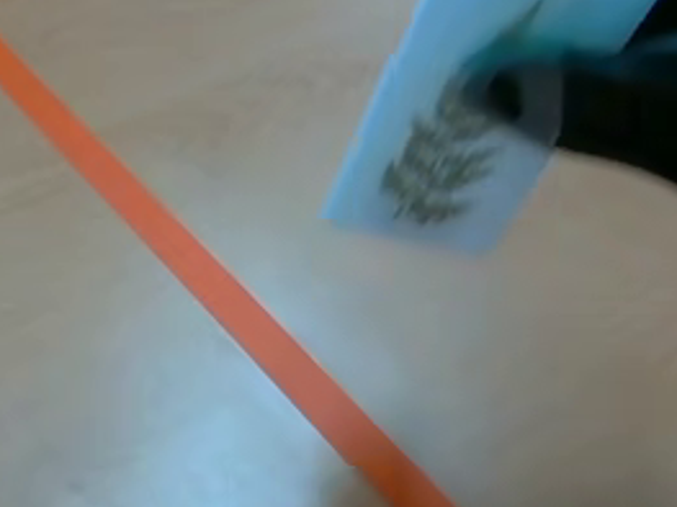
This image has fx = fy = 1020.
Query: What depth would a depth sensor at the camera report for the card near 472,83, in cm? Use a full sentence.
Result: From where the picture was taken, the card near 472,83 is about 28.4 centimeters away.
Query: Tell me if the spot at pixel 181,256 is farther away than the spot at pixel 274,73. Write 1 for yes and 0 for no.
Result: 0
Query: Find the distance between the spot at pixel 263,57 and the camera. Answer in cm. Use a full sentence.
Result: The spot at pixel 263,57 is at a depth of 54.7 centimeters.
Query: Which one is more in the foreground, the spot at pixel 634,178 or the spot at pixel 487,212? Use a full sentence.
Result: Comparing the spot at pixel 634,178 with the spot at pixel 487,212, the nearer to the camera is the spot at pixel 487,212.
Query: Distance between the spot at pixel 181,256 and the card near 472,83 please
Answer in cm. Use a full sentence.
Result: The card near 472,83 lies at a distance from the spot at pixel 181,256 of about 18.9 centimeters.
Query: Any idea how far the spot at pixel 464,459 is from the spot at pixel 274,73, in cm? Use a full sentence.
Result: The Euclidean distance from the spot at pixel 464,459 to the spot at pixel 274,73 measures 24.9 centimeters.
